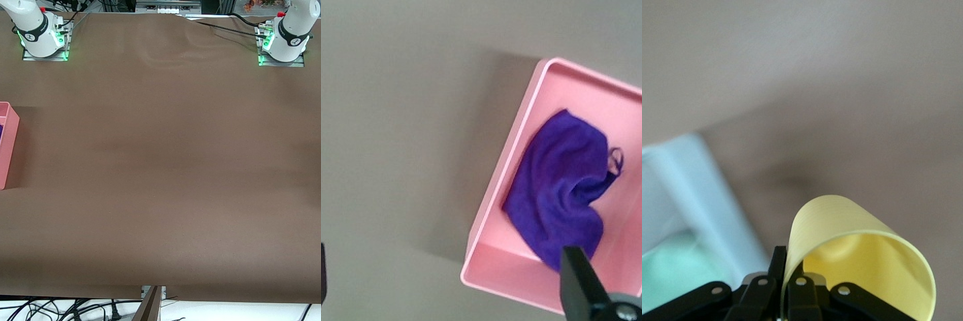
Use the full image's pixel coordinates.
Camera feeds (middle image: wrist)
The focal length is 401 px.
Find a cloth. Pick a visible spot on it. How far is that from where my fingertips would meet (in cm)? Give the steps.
Where the fingertips would meet: at (447, 254), depth: about 16.4 cm
Cloth: at (559, 180), depth: about 56.4 cm
Forward = object depth - fingertip depth = 56.4 - 16.4 = 40.0 cm
Right of the fingertips: about 13.0 cm
Down from the fingertips: about 4.2 cm
Distance = sqrt(forward^2 + right^2 + down^2) = sqrt(40.0^2 + 13.0^2 + 4.2^2) = 42.3 cm
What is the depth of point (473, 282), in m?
0.543
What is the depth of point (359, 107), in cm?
57.8
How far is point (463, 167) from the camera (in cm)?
60.1
